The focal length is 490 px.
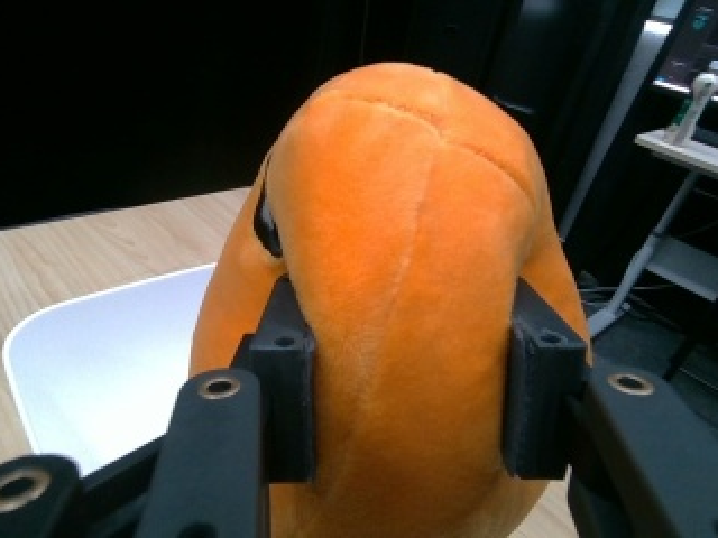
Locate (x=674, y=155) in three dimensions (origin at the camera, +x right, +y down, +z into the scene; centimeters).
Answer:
(82.2, -29.6, 126.9)

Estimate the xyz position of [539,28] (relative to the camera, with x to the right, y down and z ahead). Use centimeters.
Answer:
(56.9, -76.2, 153.3)

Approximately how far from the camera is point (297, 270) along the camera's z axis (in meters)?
0.08

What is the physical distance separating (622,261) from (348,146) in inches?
84.73

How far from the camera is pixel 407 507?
7.5 centimetres

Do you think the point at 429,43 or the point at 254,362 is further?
the point at 429,43

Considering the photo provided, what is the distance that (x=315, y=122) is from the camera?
0.258 feet

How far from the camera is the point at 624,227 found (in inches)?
74.94

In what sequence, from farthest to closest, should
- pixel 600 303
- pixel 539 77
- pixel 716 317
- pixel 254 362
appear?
pixel 600 303
pixel 539 77
pixel 716 317
pixel 254 362

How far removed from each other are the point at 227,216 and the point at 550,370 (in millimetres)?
660

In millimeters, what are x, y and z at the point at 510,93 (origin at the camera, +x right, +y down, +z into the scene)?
(498, -581, 1605)

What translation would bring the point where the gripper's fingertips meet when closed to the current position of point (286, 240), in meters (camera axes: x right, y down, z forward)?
(-0.020, -0.011, -0.032)

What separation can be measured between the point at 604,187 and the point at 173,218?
1.75 meters

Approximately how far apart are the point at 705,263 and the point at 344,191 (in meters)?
1.92

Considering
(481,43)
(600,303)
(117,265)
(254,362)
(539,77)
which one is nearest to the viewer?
(254,362)

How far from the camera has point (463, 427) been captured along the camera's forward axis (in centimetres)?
7.4

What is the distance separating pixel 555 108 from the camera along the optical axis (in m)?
1.91

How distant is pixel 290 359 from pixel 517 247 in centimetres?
4.1

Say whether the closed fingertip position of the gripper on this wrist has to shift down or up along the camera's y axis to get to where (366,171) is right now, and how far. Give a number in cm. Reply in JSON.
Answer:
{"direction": "up", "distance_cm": 2.1}

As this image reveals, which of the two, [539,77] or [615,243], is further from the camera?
[615,243]

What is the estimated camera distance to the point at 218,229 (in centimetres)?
65.4

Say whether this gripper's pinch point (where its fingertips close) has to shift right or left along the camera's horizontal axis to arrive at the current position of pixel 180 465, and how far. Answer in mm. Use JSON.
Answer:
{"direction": "left", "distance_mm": 27}

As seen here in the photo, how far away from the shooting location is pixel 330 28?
4.496 feet

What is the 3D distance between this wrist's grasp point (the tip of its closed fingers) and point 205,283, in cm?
24.6

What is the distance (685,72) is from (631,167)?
36.5 cm

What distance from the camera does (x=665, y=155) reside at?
128.1 cm

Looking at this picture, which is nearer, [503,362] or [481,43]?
[503,362]
